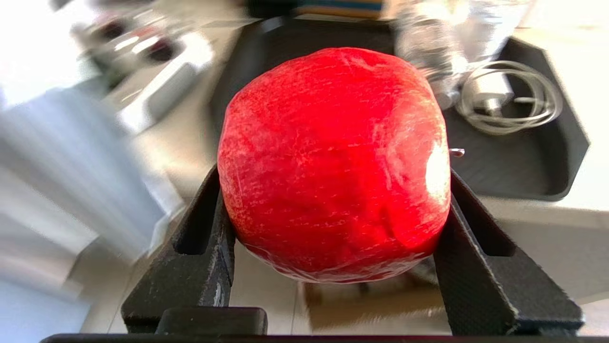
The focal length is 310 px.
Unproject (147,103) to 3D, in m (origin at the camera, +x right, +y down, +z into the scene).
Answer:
(-0.198, -0.084, 0.380)

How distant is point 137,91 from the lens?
0.38m

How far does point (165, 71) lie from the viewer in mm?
394

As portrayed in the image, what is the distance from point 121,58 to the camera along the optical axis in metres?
0.41

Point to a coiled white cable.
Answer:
(509, 102)

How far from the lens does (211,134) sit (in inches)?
15.35

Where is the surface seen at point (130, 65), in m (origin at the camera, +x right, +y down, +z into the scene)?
(-0.232, -0.140, 0.402)

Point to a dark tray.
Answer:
(523, 156)

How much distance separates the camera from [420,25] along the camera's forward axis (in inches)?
15.97

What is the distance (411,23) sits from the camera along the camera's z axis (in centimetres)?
41.5

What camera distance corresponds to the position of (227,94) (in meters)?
0.42

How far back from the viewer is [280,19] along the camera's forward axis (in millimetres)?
534
